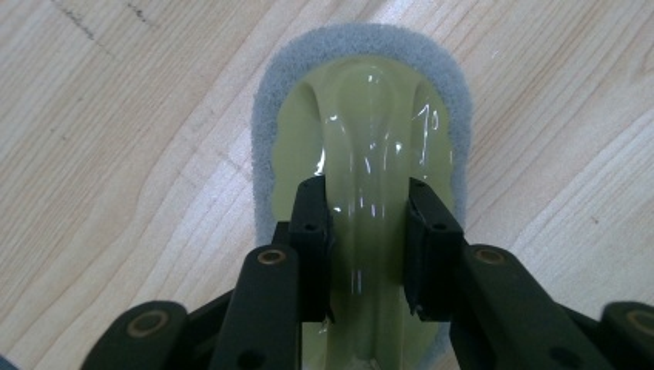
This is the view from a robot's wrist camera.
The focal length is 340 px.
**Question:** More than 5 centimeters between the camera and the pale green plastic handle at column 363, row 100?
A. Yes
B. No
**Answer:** A. Yes

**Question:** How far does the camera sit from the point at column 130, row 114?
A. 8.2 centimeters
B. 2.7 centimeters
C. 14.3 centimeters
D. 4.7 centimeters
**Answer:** C. 14.3 centimeters

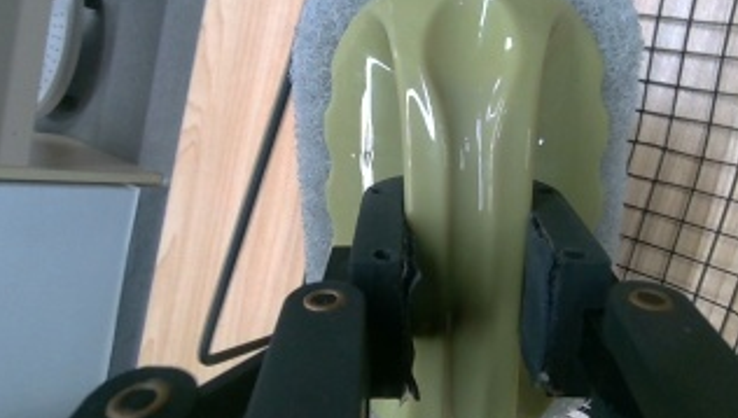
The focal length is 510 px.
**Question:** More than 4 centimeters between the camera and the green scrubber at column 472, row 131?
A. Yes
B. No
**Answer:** A. Yes

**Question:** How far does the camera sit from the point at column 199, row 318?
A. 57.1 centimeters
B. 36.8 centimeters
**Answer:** B. 36.8 centimeters

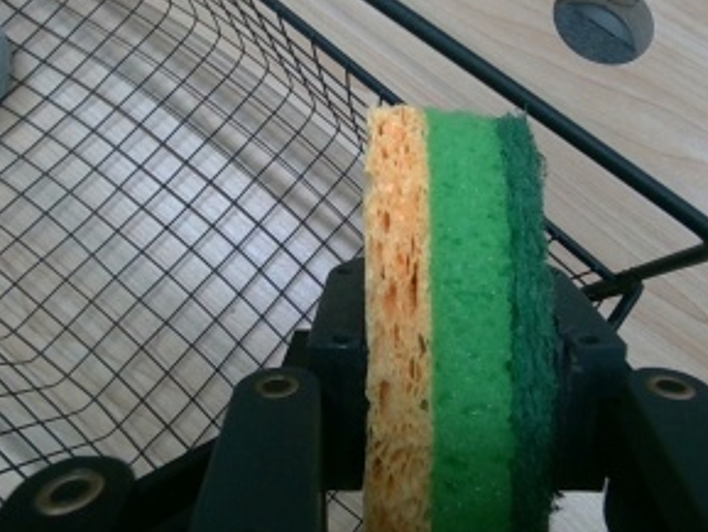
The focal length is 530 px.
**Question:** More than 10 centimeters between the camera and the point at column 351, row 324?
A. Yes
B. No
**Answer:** B. No

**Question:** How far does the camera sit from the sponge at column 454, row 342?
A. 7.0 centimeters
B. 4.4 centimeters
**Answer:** A. 7.0 centimeters

